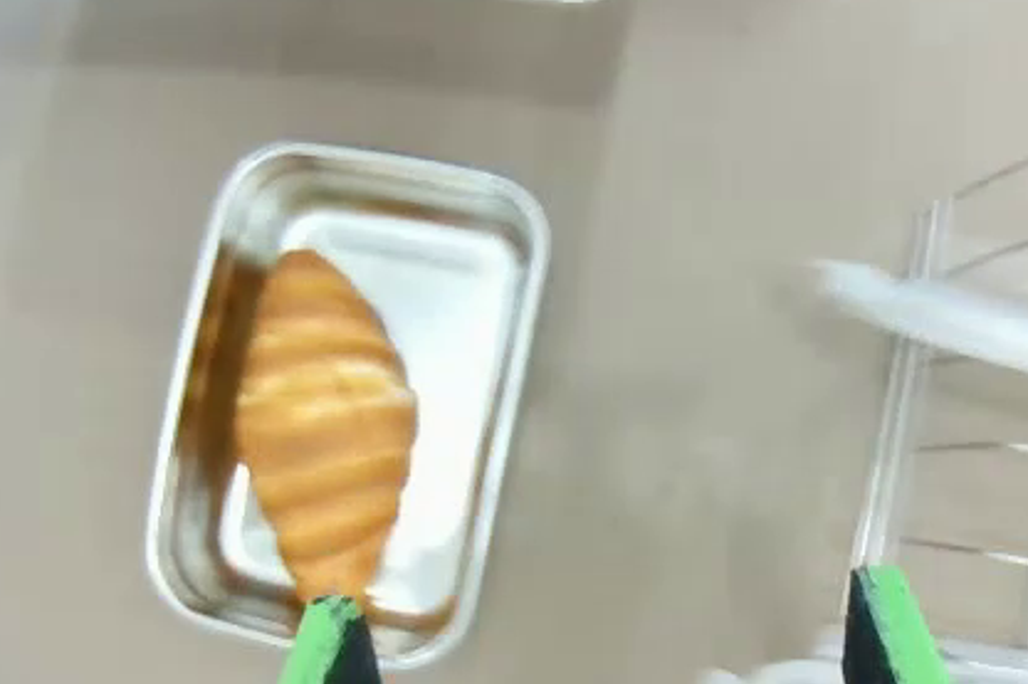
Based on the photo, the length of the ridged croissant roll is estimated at 13 cm.
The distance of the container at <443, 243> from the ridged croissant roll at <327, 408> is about 9 cm.
